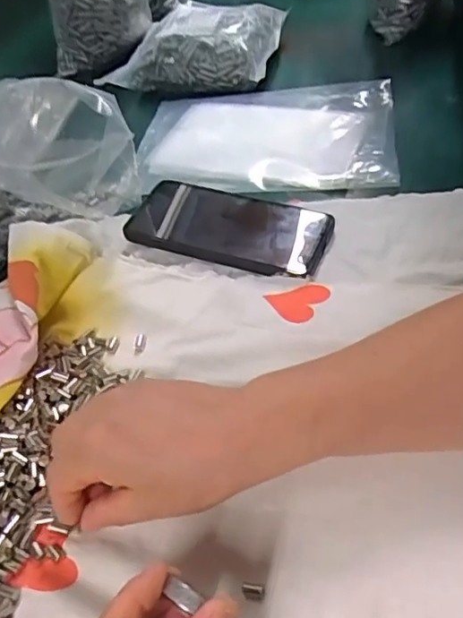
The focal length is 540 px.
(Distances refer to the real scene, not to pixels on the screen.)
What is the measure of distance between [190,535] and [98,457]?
0.071 metres

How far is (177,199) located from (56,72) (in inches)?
15.67

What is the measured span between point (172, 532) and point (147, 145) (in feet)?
1.382

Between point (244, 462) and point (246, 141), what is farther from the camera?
point (246, 141)

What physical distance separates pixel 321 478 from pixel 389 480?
0.119 ft

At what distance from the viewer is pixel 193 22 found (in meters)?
0.674

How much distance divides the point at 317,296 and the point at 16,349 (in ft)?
0.677

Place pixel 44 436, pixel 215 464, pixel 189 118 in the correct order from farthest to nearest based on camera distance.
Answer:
pixel 189 118 → pixel 44 436 → pixel 215 464

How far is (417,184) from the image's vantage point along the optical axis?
0.478 metres

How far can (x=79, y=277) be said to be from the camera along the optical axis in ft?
1.444

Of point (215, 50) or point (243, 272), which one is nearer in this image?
point (243, 272)

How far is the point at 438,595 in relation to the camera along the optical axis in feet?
0.806

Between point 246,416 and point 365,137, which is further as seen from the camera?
point 365,137

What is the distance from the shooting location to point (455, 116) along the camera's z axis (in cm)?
56.9

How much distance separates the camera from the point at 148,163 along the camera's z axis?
56.0 centimetres

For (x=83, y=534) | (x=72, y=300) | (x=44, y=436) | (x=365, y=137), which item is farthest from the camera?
(x=365, y=137)

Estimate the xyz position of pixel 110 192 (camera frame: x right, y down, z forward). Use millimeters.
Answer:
(-113, -108, 532)

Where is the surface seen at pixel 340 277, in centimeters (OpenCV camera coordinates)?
(8.2, -2.4, 40.8)

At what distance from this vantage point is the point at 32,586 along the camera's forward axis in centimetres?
27.7

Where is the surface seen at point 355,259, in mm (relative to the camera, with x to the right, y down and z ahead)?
(96, -38, 423)

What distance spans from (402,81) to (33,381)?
50.4 cm

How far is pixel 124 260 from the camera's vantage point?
1.461 feet

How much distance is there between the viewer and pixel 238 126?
0.574 meters
